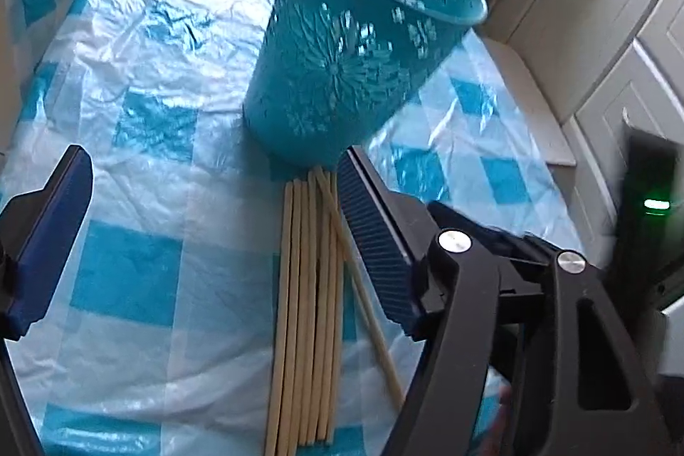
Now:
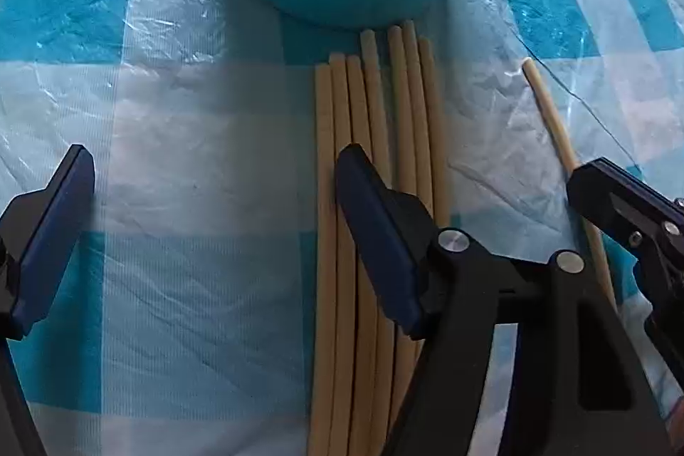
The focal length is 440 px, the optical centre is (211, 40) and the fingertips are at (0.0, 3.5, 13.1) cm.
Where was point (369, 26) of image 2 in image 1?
[313, 168]
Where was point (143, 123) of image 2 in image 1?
[203, 195]
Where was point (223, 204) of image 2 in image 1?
[238, 237]
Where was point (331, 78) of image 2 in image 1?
[292, 190]
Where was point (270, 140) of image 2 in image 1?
[260, 213]
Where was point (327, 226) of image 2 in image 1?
[287, 253]
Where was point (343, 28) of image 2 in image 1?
[300, 167]
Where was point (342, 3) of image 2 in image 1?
[303, 155]
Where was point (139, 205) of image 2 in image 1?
[200, 230]
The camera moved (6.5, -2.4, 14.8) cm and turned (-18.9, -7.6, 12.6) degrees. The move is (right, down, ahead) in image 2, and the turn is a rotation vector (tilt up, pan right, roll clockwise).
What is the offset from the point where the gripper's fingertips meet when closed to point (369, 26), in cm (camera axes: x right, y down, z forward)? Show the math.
Same point in image 1: (313, 168)
Lens distortion: too large to triangulate
Depth by eye ≈ 15.3 cm
Right of the camera ≈ 5.8 cm
Down from the camera ≈ -0.5 cm
Offset = (right, down, depth) - fingertips = (5.8, -0.5, 15.3) - (0.0, 3.5, 13.1) = (5.8, -4.0, 2.2) cm
Between the fingers? no
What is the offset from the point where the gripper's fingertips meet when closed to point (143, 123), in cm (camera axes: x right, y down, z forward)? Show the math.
Same point in image 1: (203, 195)
Lens distortion: small
Corrected for the turn = (203, 195) rotated by (18.9, 7.6, -12.6) degrees = (277, 37)
Shift in x = 277 - 143 = 134 px
Pixels from centre = 277 - 211 = 66 px
Depth = (focal length × move right - pixels from centre × move ahead) / shift = (440 × 6.5 - 66 × 14.8) / 134 = (2860 - 976.8) / 134 = 1883.2 / 134 = 14.1 cm
Right of the camera = (x - centre x) × depth / focal length = (143 - 211) × 14.1 / 440 = -2.2 cm
Down from the camera = (y - centre y) × depth / focal length = (123 - 40) × 14.1 / 440 = 2.7 cm
Offset = (right, down, depth) - fingertips = (-2.2, 2.7, 14.1) - (0.0, 3.5, 13.1) = (-2.2, -0.8, 1.0) cm
Between the fingers? maybe
